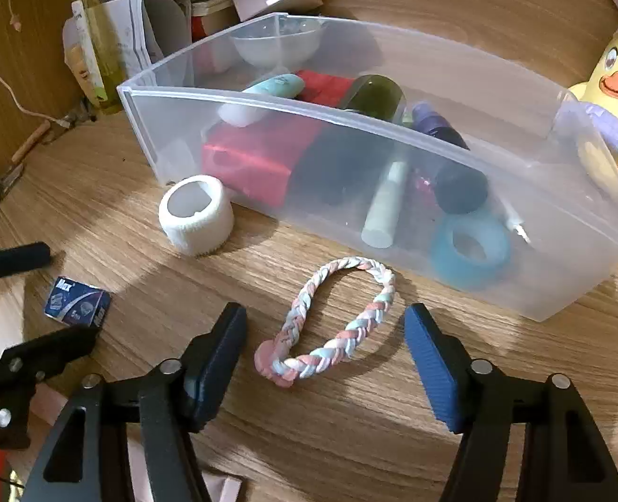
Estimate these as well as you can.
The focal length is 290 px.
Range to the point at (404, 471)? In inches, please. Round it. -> Roughly 3 in from the viewpoint.
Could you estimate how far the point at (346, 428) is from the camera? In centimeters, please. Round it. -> 10 cm or so.
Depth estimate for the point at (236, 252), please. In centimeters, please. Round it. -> 15 cm from the camera.
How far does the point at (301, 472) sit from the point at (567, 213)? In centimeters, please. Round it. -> Roughly 13 cm.
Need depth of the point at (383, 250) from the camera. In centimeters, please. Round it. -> The depth is 13 cm.
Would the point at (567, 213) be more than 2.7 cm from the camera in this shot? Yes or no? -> yes
